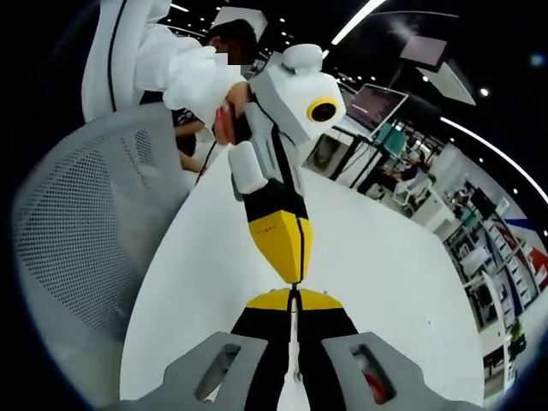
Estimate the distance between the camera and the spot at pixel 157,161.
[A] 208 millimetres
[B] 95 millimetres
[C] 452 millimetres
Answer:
A
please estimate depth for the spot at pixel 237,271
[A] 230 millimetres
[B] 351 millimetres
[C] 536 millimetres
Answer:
A
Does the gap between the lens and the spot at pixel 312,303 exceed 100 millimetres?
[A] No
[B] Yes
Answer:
A
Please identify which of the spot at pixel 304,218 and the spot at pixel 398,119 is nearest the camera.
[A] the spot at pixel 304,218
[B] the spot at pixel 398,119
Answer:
A
